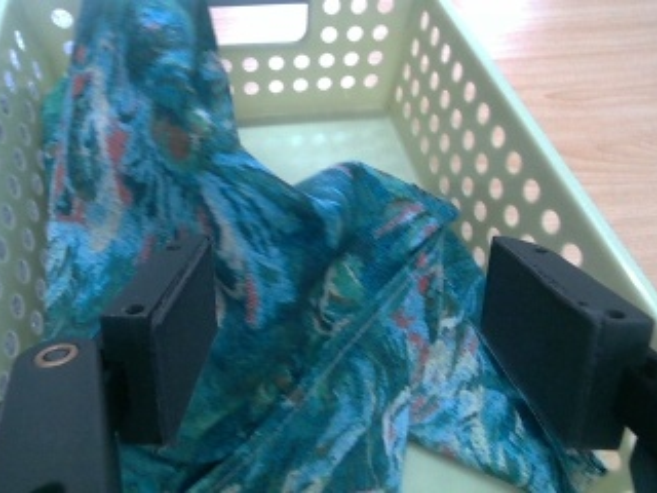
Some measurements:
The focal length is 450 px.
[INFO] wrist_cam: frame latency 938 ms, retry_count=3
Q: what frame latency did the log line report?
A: 938 ms
Q: Tell me which of the blue-green patterned cloth located at (327, 298) and the spot at (68, 46) is more distant from the lens.
A: the spot at (68, 46)
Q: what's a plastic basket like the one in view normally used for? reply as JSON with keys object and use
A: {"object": "plastic basket", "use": "holding and carrying things such as laundry or household items"}
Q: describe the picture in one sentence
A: A wrist-camera view of two black gripper fingers over a pale green perforated plastic basket with a crumpled blue-green patterned cloth in it, on a light wood-look surface.
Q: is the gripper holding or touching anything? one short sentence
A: The gripper is open and doesn't appear to be holding anything.
